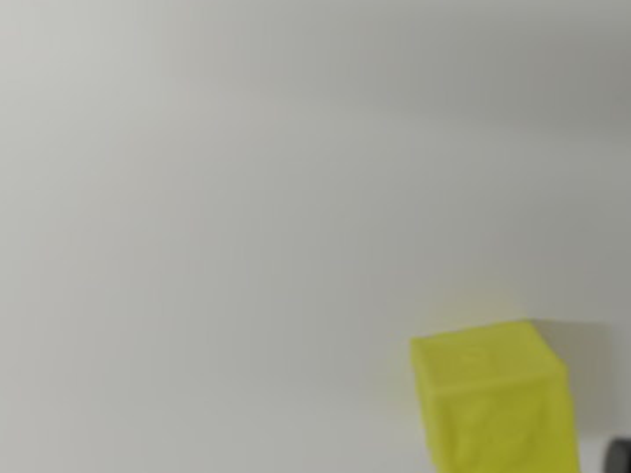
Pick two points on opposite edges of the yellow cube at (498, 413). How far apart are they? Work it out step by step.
Physical span ≈ 5.6 cm
Opposite edges: (426, 427), (570, 400)
Span in the image = √((570 − 426)² + (427 − 400)²) = 147 px
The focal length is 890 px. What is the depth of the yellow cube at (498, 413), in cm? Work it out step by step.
Depth = focal length × physical span ÷ span in the image = 890 × 5.6 ÷ 147 = 33.9 cm
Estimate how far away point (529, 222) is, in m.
0.385
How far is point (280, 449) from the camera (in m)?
0.414
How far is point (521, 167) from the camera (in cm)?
38.0
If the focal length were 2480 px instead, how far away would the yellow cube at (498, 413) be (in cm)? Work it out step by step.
Depth = focal length × physical span ÷ span in the image = 2480 × 5.6 ÷ 147 = 94.5 cm
